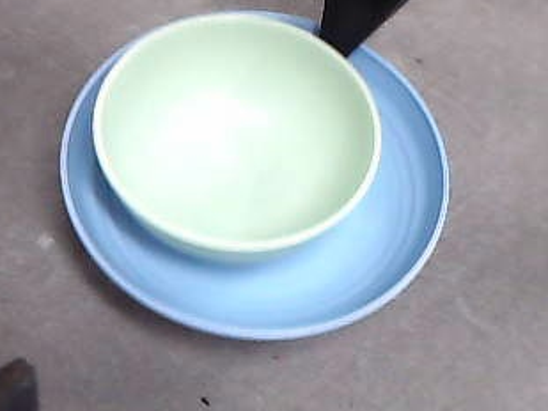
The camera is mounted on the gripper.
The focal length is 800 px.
the depth at the surface at [160, 243] (inches)? Leave out the unit.
Answer:
17.4
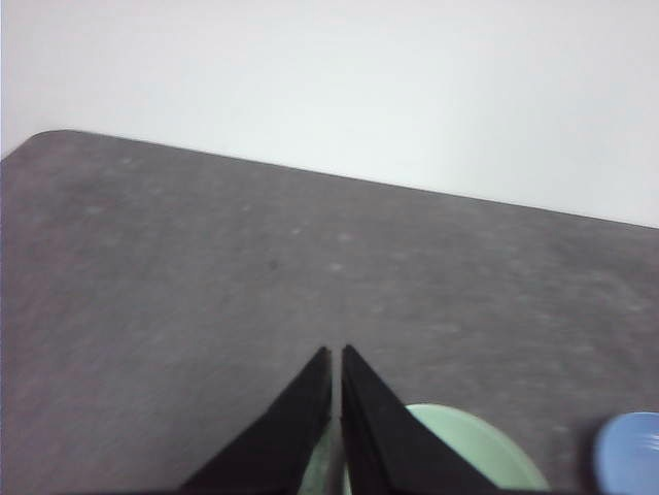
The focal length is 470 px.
the depth at the surface at [89, 340] (inches)? Leave out the unit.
Answer:
15.4
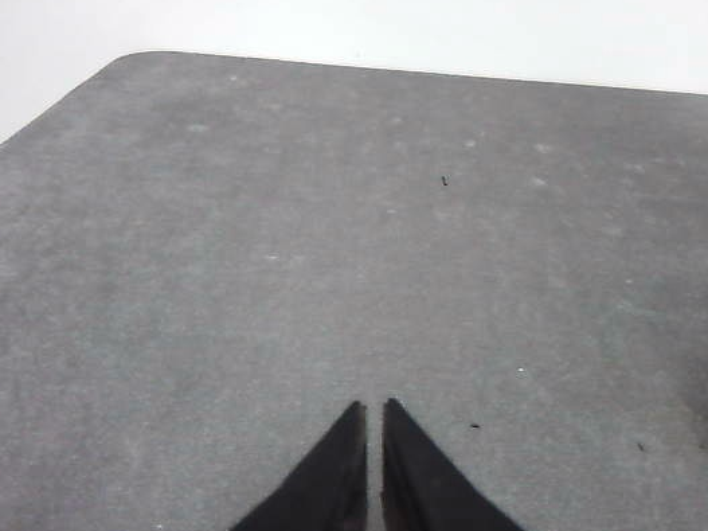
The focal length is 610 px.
the depth at the surface at [493, 456] (inches)? Leave out the unit.
Answer:
10.2
